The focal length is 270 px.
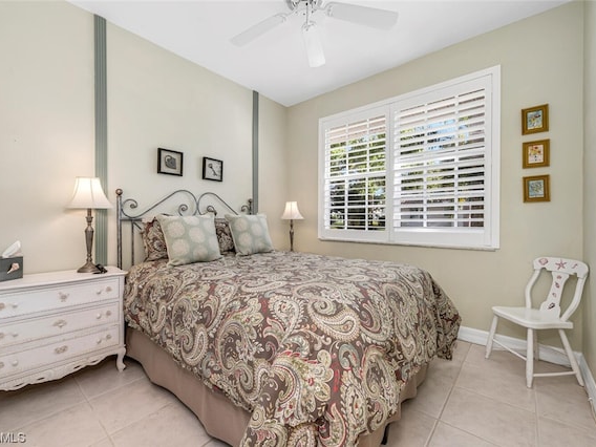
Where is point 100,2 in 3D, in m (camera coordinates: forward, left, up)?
(2.11, 1.55, 1.73)

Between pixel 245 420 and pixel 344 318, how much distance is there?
645 mm

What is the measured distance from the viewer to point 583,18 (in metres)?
2.11

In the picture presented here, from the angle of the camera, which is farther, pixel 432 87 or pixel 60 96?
pixel 432 87

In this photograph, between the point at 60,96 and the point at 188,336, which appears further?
the point at 60,96

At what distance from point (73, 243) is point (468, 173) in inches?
135

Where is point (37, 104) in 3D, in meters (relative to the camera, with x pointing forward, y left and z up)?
(1.96, 1.90, 0.87)

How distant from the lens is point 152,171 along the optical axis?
103 inches

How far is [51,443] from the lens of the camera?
133 centimetres

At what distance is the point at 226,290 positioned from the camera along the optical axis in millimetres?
1417

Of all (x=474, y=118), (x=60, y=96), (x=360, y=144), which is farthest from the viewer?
(x=360, y=144)

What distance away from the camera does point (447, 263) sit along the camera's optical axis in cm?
273

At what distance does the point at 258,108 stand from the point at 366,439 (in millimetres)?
3593

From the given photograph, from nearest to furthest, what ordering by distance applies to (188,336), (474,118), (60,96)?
(188,336), (60,96), (474,118)

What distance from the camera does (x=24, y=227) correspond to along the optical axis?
1.90 metres

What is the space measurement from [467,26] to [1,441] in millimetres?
4224

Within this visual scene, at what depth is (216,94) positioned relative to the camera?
315 cm

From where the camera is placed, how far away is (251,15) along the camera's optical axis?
7.35 feet

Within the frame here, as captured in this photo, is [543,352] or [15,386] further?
[543,352]

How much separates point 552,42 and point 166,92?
3.36 metres

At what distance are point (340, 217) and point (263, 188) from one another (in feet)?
3.64

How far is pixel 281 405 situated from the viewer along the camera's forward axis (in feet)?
2.98

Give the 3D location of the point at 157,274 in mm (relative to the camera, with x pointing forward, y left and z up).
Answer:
(1891, 978, -354)
